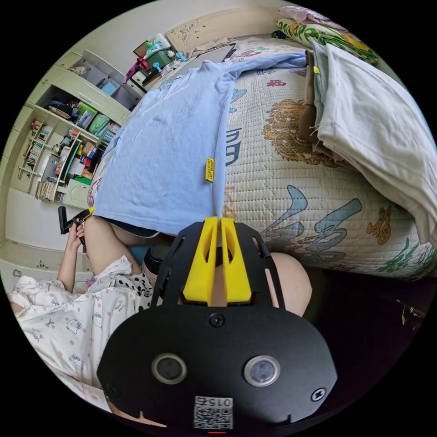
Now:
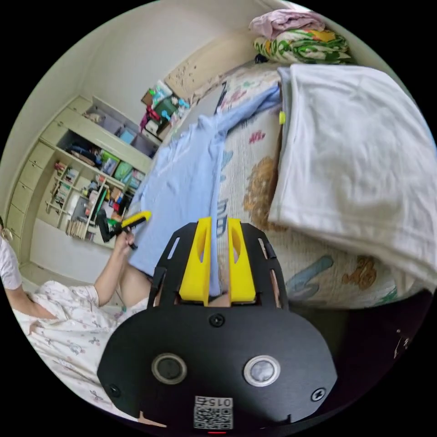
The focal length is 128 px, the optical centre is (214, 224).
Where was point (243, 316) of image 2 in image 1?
on the gripper
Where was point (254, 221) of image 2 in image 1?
[278, 150]
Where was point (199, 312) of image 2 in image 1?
on the gripper
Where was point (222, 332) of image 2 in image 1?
on the gripper
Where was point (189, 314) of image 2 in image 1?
on the gripper
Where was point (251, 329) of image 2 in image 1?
on the gripper
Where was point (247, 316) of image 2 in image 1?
on the gripper
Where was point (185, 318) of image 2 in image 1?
on the gripper
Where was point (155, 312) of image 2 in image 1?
on the gripper
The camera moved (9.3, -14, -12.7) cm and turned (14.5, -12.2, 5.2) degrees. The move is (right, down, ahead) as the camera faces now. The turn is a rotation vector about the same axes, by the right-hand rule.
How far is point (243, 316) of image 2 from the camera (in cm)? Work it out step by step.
In image 1: it moves with the camera, so can't triangulate
Depth by eye ≈ 4.7 cm
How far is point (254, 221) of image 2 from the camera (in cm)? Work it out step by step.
In image 1: (278, 150)
Lens distortion: too large to triangulate
Depth by eye ≈ 44.0 cm
